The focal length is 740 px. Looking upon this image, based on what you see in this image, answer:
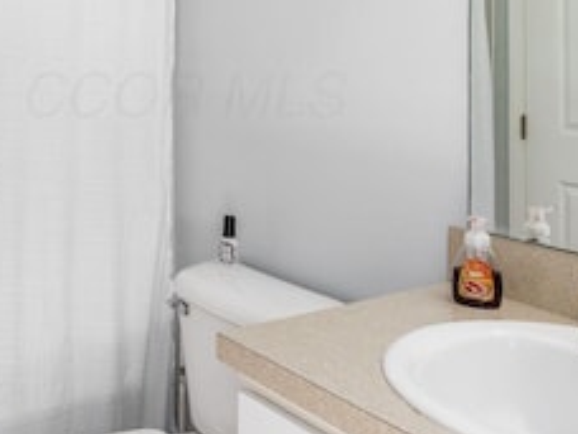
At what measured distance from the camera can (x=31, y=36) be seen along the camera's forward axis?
5.75ft

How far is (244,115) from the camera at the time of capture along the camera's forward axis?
1908mm

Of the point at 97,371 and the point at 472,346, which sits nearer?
the point at 472,346

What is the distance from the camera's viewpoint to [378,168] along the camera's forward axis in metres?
1.60

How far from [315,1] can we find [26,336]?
3.66 ft

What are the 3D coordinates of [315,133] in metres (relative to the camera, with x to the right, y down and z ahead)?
(0.05, -0.20, 1.72)

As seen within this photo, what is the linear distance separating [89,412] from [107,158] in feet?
2.26

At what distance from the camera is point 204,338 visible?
1.79 metres

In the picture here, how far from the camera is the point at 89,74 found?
188 centimetres

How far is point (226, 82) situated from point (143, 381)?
889mm

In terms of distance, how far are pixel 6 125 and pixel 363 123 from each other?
0.87m

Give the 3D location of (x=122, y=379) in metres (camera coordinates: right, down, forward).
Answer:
(-0.48, 0.44, 2.12)

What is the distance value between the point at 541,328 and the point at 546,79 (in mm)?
429

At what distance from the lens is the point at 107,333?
205 centimetres

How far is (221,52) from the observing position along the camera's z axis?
1942 mm

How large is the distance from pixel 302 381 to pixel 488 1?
78cm

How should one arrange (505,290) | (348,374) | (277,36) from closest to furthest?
(348,374) → (505,290) → (277,36)

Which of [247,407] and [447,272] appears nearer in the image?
[247,407]

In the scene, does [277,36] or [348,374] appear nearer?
[348,374]

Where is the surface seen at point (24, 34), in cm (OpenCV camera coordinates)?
(-67, -46, 174)

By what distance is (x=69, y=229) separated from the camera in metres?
1.93

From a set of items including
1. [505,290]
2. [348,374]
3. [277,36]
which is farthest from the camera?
[277,36]

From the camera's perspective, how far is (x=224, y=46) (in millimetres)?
1931
